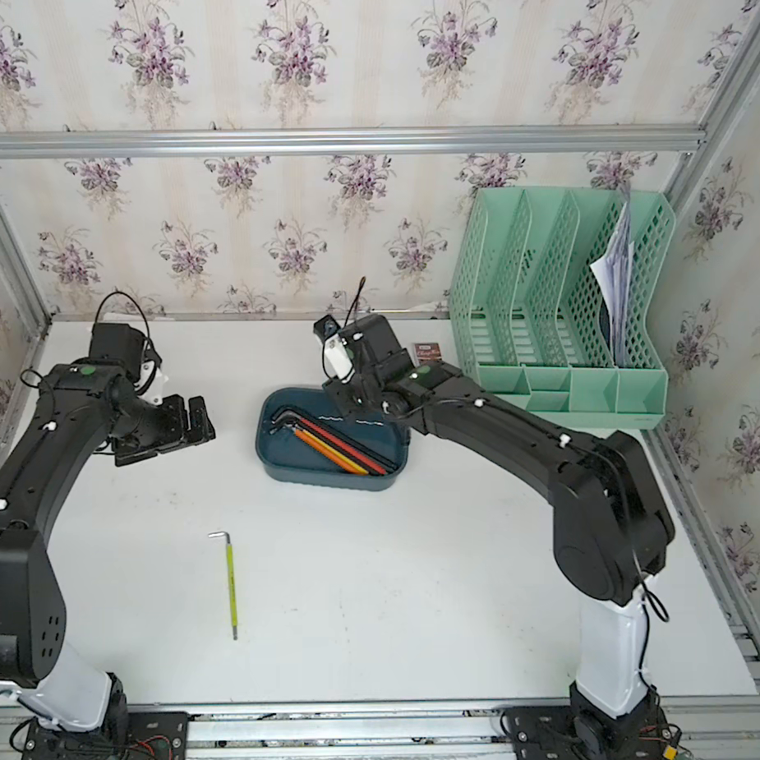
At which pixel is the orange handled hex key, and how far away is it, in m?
(330, 456), 1.007 m
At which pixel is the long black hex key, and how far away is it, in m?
(286, 407), 1.049 m
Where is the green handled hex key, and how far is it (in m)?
(233, 592), 0.869 m
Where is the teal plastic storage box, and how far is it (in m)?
(288, 459), 1.062 m
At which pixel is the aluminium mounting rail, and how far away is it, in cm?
(430, 745), 75.8 cm
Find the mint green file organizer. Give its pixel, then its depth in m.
(563, 302), 1.248 m
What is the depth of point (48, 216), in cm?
108.6
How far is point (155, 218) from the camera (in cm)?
110.2
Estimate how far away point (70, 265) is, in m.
1.177
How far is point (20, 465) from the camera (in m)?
0.512
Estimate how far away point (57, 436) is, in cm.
54.7
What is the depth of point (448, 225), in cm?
113.6
